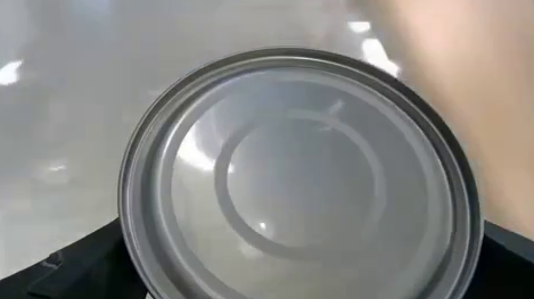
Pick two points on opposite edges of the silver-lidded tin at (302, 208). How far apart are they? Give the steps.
True size: about 7.9 cm
Edges: (120, 208), (476, 208)
Size in the image = 476 - 120 = 356 px
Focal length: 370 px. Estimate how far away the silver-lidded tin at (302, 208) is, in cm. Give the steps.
Depth = focal length * true size / size in the image = 370 * 7.9 / 356 = 8.2 cm
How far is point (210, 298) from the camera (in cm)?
7.7
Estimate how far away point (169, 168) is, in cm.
8.6
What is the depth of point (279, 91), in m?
0.091
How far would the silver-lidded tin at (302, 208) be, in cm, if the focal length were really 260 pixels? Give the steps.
Depth = focal length * true size / size in the image = 260 * 7.9 / 356 = 5.8 cm
